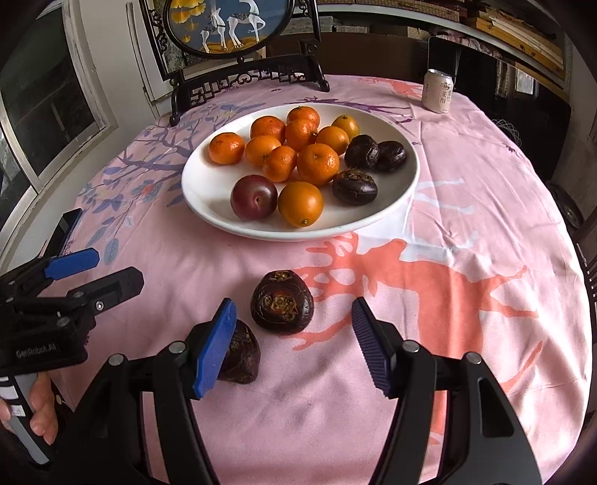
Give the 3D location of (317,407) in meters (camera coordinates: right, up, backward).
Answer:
(0.014, -0.101, -0.115)

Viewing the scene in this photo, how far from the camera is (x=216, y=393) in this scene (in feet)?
0.406

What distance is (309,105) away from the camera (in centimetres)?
30.1

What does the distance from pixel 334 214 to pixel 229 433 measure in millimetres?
191

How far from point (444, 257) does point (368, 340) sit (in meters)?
0.122

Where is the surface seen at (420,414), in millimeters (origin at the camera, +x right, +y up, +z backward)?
(34, -47, -43)

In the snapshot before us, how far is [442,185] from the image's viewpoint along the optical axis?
21.5 centimetres

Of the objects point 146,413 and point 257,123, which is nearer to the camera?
point 146,413

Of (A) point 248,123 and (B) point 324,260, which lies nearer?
(B) point 324,260

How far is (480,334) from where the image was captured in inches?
4.67

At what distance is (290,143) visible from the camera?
25.1 cm

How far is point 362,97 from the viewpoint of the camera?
1.301ft

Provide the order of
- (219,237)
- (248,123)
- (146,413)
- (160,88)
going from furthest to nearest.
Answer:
(160,88), (248,123), (219,237), (146,413)

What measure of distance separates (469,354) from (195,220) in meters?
0.244

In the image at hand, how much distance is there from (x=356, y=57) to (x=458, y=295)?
1.190 metres

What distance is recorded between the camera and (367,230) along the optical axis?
192 mm

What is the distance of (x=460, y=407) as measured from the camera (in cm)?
4.7

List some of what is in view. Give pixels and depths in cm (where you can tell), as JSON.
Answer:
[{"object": "drink can", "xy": [438, 91], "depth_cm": 31.4}, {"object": "white plate", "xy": [209, 208]}, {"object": "dark stand", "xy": [227, 33]}, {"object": "red plum", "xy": [253, 197], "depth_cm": 17.8}]
